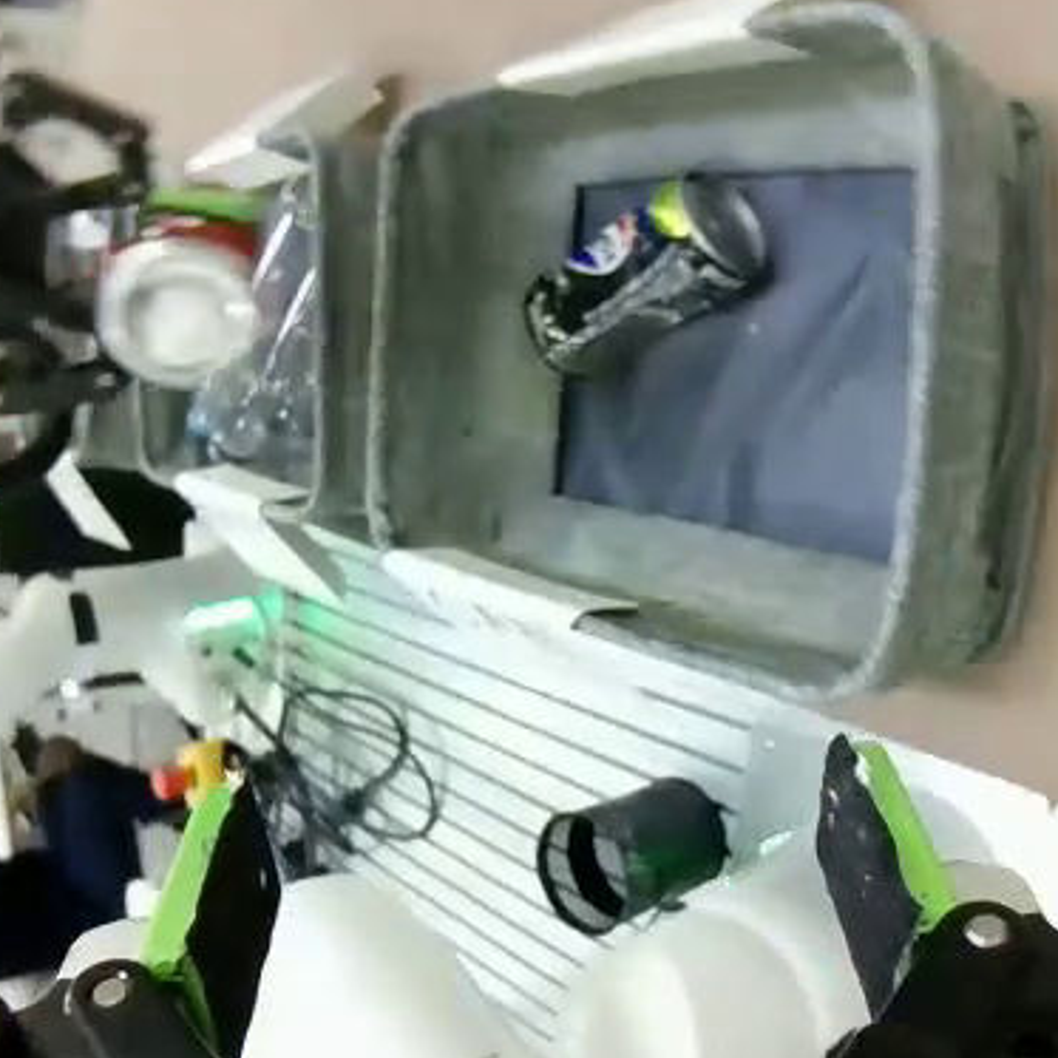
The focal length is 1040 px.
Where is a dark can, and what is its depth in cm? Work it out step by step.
Position in the image: (667, 265)
Endpoints: (615, 223), (671, 328)
Size in pixels = √((671 - 615)² + (328 - 223)²) = 119 px
Actual size ≈ 5.3 cm
Distance from the camera = focal length × actual size / size in pixels = 1040 × 5.3 / 119 = 46.3 cm
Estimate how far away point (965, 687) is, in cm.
38.3
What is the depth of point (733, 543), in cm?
45.2
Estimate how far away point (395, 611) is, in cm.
92.6
